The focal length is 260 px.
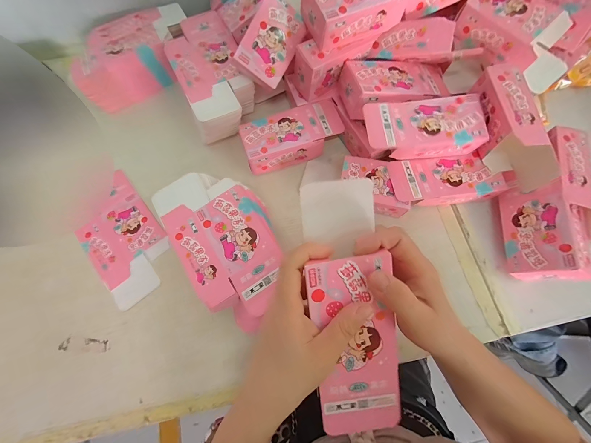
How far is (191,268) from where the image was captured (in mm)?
323

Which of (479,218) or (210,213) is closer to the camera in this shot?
(210,213)

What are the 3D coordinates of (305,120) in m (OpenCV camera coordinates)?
(0.016, -0.164, 0.418)

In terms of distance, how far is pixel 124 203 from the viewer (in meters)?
0.432

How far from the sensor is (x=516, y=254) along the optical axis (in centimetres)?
35.3

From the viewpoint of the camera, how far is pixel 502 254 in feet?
1.251

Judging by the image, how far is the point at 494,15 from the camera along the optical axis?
36.1 centimetres

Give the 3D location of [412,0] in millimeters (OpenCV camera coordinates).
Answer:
(166, -312, 362)

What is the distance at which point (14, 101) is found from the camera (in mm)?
443

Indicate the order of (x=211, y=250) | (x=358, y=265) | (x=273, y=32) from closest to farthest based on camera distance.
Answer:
(x=358, y=265)
(x=211, y=250)
(x=273, y=32)

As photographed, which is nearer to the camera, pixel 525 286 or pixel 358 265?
pixel 358 265

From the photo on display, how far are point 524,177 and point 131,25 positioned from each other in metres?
0.696

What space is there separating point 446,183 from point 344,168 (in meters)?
0.148

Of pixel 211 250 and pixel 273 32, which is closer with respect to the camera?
pixel 211 250

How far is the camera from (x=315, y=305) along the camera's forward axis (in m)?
0.206

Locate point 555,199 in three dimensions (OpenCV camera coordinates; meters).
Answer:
(0.342, -0.029, 0.338)

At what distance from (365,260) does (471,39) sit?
41.4cm

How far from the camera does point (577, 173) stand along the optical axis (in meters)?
0.346

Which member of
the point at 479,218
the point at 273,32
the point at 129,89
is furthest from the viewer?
the point at 129,89

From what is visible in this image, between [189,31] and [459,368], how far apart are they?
0.608m

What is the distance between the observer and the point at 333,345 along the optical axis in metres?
0.194

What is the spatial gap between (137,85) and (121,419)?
52.4 centimetres

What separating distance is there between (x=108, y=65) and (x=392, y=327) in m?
0.583
